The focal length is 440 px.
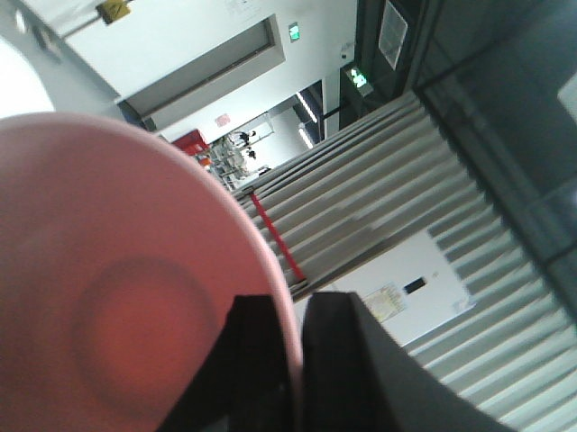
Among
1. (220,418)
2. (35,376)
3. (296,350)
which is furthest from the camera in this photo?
(35,376)

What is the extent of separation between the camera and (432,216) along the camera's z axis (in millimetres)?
3325

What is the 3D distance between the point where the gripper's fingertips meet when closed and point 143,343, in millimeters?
71

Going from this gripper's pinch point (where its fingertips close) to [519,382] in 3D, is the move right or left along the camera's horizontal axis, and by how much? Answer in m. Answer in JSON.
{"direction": "right", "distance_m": 1.422}

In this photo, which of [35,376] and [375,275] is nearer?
[35,376]

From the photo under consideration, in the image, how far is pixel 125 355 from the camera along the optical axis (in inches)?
6.27

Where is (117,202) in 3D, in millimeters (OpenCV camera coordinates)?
(-54, -1, 144)

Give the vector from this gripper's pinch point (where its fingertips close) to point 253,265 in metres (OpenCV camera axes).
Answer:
(-0.013, -0.014, 0.020)

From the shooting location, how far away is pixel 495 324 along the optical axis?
9.531 ft

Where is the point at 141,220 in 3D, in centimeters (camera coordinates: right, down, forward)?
(-4.8, 0.5, 14.9)

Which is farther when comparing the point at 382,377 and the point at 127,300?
the point at 127,300

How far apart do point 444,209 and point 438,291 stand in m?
0.64

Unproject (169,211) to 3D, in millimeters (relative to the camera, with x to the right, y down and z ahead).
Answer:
(-38, 2, 144)

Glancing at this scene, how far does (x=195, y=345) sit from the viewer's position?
15.8 cm

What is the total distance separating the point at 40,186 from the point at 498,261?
131.39 inches

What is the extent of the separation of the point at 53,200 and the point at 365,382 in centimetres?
11.0

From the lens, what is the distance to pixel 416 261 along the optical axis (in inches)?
122.98

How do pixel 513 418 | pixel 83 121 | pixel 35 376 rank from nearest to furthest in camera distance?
pixel 83 121 → pixel 35 376 → pixel 513 418

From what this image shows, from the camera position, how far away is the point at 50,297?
0.513 ft

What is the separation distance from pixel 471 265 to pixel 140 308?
10.672 feet

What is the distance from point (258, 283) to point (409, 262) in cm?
314.4

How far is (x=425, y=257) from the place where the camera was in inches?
122.66

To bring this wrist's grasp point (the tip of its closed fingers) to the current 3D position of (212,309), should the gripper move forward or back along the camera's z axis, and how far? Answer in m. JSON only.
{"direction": "forward", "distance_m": 0.039}

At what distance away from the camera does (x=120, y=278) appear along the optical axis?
16.1 centimetres

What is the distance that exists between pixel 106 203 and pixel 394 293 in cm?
312.3

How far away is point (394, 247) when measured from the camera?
3195 mm

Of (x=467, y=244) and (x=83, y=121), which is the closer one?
(x=83, y=121)
